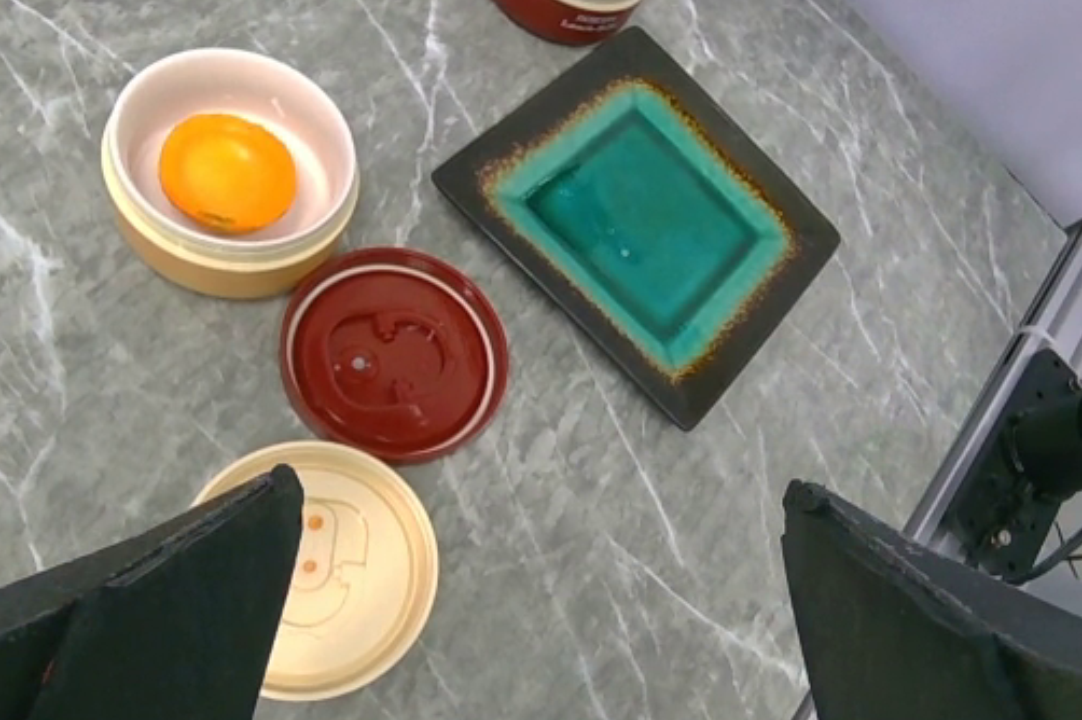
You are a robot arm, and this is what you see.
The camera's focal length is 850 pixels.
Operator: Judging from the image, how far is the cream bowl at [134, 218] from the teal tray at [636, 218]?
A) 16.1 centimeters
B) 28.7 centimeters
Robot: B
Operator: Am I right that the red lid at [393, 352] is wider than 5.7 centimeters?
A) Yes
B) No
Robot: A
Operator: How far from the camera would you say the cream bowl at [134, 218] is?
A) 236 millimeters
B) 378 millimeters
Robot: B
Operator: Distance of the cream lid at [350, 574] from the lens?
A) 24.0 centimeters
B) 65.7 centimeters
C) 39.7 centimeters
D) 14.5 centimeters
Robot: C
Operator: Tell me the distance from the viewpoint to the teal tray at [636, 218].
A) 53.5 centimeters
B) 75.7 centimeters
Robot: A
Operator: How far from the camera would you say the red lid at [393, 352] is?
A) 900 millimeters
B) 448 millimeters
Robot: B
